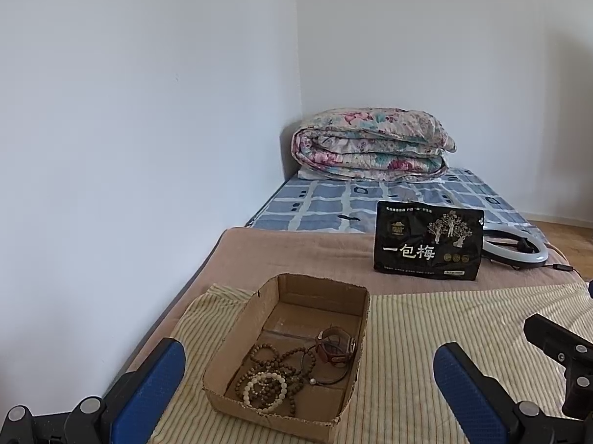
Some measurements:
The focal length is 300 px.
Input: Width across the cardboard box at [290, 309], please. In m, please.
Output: 0.188 meters or so.
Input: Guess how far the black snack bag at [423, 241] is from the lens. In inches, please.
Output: Roughly 23.5 inches.
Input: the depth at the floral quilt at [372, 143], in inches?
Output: Approximately 49.2 inches.
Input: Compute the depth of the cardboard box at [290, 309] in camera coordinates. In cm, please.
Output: It's roughly 52.5 centimeters from the lens.
